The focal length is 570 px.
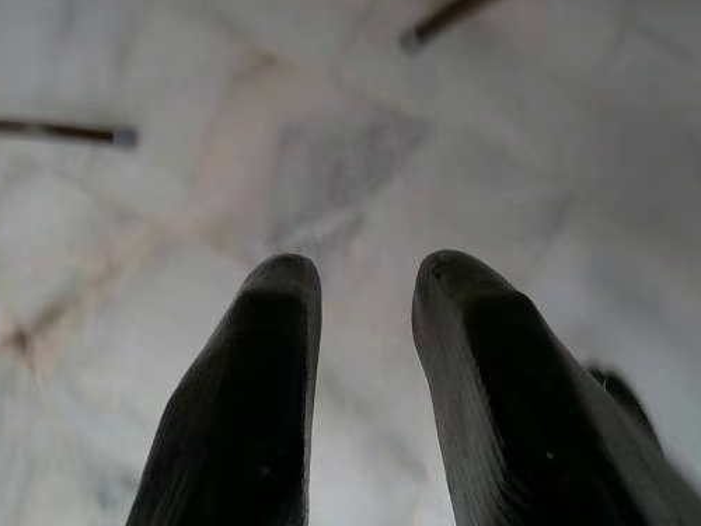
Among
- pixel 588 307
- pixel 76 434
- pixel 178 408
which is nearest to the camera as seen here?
pixel 178 408

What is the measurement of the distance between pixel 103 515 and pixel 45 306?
28.9cm

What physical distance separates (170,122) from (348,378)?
1.389 ft

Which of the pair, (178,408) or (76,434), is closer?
(178,408)

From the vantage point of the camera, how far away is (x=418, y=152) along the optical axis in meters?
0.684

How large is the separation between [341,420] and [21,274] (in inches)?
19.43

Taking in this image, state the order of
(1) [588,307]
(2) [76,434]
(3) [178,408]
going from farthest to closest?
(2) [76,434] → (1) [588,307] → (3) [178,408]

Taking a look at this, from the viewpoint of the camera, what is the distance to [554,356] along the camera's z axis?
0.066 m

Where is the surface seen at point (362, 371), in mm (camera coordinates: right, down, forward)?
(13, 127, 680)

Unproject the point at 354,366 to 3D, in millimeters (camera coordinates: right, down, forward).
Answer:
(3, 122, 682)

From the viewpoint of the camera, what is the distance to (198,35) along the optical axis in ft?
2.564

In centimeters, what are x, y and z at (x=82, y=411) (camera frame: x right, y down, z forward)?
(-36.0, 19.9, 75.6)

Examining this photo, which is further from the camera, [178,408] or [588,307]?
[588,307]

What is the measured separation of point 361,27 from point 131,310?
1.605ft

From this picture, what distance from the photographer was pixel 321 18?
76.4 cm

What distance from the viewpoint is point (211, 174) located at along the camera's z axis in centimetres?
75.0

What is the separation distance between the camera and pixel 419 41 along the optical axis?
699mm

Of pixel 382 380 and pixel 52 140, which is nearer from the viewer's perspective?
pixel 382 380

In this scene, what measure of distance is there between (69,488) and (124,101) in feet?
1.750

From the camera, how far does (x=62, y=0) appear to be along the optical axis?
2.594ft

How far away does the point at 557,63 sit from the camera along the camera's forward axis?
72.4cm

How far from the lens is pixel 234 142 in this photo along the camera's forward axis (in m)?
0.751

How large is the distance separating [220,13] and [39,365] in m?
0.553
